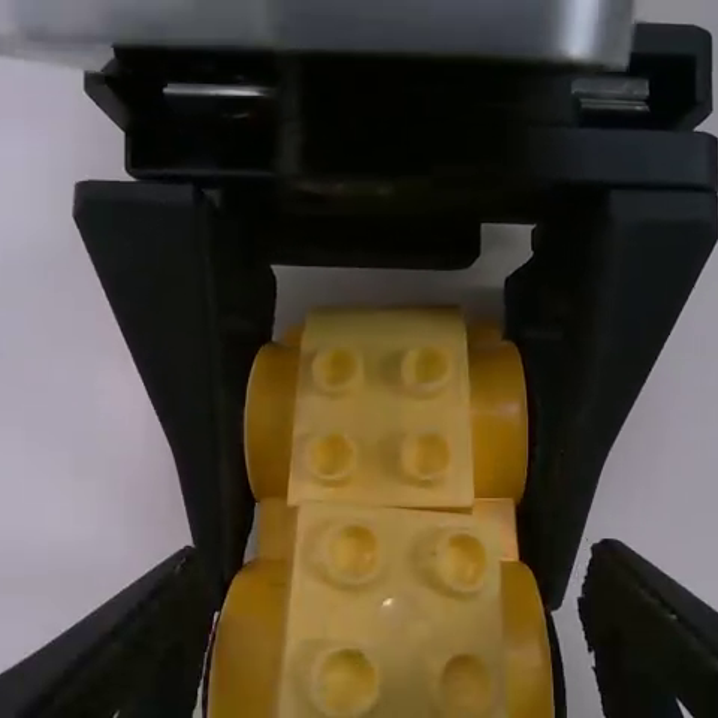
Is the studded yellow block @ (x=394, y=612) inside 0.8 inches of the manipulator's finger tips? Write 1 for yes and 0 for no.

1

